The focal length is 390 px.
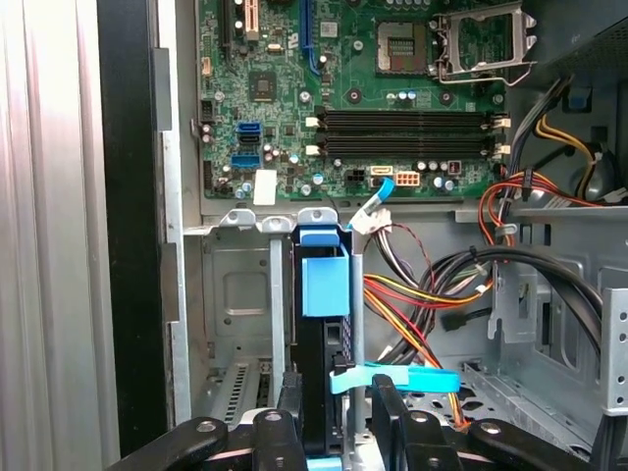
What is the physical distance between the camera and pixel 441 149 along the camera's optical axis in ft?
1.011

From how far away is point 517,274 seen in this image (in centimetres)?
28.2

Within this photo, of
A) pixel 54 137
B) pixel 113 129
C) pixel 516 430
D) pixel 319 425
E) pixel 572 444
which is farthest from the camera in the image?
pixel 54 137

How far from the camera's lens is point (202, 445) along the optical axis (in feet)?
0.310

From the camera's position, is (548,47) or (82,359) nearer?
(548,47)

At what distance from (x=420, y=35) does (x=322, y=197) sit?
15.1cm

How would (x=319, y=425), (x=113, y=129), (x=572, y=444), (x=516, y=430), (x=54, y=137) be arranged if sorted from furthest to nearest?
(x=54, y=137), (x=572, y=444), (x=319, y=425), (x=113, y=129), (x=516, y=430)

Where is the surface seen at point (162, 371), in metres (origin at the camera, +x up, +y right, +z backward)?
(-0.051, -0.060, -0.152)

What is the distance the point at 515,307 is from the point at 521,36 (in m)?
0.203

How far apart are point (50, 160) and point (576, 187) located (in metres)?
0.443

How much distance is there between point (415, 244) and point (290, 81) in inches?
6.59

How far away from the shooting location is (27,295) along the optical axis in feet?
1.030

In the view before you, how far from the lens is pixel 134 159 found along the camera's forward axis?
14.6 centimetres

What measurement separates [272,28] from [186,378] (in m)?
0.261

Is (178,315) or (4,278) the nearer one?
(178,315)

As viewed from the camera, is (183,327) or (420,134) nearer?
(183,327)

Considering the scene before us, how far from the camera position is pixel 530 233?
0.322m

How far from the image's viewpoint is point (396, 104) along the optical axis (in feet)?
1.014

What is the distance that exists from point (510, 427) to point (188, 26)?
307 millimetres

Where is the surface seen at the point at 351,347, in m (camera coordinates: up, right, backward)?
(-0.051, 0.018, -0.183)

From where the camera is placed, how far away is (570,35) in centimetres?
25.5

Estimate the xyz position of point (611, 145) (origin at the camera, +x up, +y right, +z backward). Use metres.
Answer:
(0.083, 0.259, -0.334)

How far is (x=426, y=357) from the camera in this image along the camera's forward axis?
0.865ft
